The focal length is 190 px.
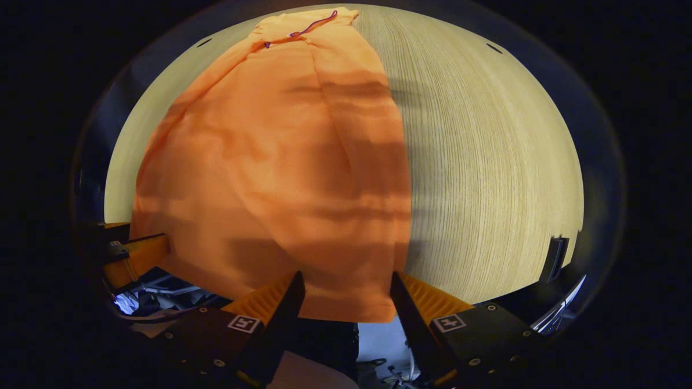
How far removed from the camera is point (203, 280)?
0.149 m

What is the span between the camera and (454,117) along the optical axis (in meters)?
0.166

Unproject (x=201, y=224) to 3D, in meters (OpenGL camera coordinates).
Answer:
(-0.158, -0.035, -0.155)

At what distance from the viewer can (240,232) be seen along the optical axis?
15.4 centimetres

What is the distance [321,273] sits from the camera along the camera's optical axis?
14.9 centimetres

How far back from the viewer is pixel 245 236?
153mm

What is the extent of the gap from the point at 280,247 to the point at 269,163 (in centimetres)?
8.6

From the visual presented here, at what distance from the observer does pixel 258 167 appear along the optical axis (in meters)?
0.155

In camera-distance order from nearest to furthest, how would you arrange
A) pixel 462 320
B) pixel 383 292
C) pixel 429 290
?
pixel 462 320 < pixel 429 290 < pixel 383 292

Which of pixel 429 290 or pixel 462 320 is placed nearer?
pixel 462 320

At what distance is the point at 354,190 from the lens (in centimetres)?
15.2

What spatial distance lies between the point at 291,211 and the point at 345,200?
4.7 centimetres

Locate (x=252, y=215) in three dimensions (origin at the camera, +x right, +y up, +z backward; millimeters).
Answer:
(-85, -21, -153)

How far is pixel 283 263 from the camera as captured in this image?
0.493 ft

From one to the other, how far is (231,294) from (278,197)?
0.446 feet

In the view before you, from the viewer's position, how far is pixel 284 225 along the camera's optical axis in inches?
5.94

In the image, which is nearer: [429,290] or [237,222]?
[429,290]

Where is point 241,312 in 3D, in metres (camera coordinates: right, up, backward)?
(-0.061, -0.078, -0.075)

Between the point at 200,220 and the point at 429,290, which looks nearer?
the point at 429,290

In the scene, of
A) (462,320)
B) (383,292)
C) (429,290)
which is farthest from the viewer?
(383,292)

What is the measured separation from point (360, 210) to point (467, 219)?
0.110 meters

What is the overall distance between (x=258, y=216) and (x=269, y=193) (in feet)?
0.086

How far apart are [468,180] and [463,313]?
0.143 metres
